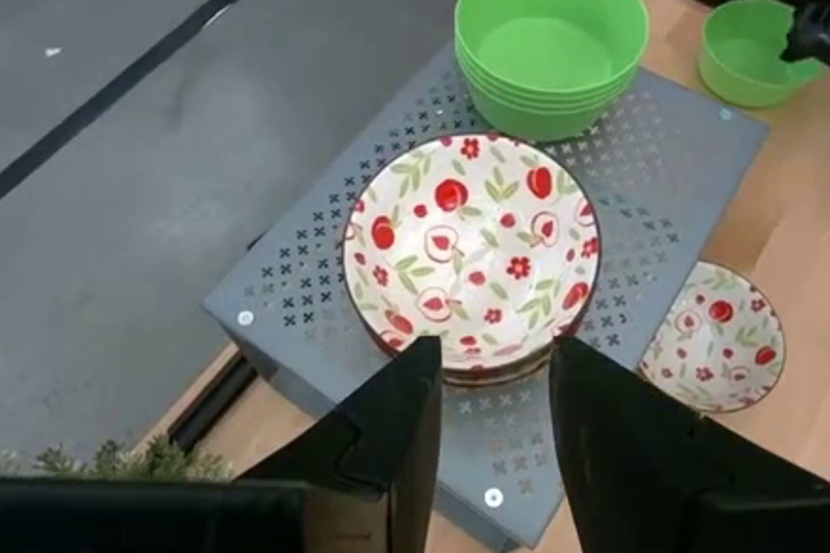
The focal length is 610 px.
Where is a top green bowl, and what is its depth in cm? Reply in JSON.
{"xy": [547, 14], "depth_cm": 43.3}
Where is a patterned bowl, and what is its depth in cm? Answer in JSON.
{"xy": [472, 234], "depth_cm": 33.1}
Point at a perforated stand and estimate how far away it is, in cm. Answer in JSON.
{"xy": [661, 157], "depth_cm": 41.0}
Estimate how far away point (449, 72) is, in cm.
44.5
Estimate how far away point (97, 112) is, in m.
1.696
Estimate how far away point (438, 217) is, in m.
0.328
